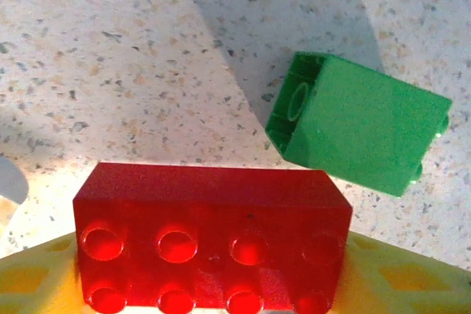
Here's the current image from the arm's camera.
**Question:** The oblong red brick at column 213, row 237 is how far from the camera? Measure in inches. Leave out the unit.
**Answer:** 2.9

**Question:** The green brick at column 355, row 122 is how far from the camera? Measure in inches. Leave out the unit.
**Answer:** 3.5

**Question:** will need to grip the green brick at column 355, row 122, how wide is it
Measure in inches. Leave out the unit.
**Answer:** 1.2

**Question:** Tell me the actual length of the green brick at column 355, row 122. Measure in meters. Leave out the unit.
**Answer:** 0.046

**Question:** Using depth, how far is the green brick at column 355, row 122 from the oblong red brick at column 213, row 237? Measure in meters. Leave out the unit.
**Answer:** 0.050

